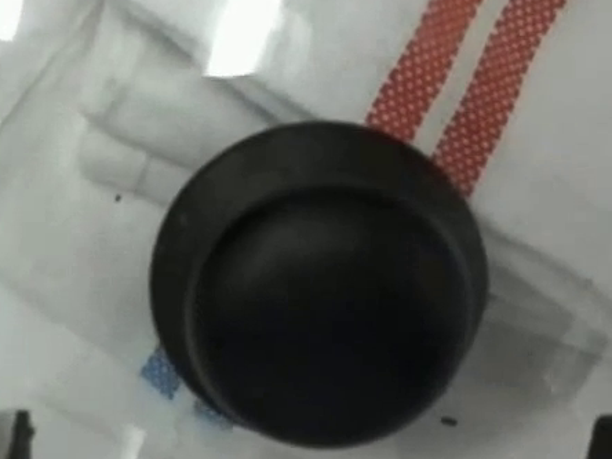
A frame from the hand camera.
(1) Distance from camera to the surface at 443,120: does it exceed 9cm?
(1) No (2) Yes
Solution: 2
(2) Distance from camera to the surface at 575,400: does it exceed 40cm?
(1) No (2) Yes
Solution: 1
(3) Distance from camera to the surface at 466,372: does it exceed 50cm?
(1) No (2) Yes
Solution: 1
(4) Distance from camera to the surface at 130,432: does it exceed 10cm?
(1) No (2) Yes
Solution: 2
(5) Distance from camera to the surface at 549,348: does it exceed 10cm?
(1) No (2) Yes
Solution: 2
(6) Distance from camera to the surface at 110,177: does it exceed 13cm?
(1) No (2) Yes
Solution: 2
